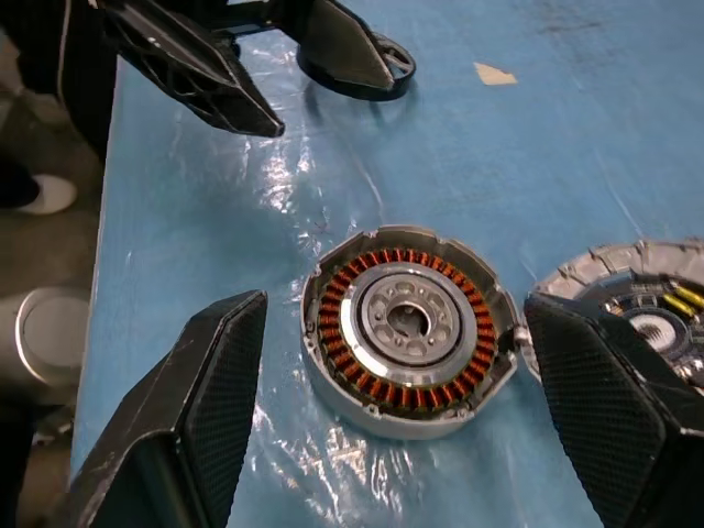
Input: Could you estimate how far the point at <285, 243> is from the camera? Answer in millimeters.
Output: 255 millimeters
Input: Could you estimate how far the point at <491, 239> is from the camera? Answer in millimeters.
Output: 253 millimeters
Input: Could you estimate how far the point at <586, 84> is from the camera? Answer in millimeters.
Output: 333 millimeters
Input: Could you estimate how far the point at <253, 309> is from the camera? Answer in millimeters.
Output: 93 millimeters
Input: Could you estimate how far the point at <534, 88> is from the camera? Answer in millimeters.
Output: 331 millimeters
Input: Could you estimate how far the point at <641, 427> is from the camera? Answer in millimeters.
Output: 63 millimeters
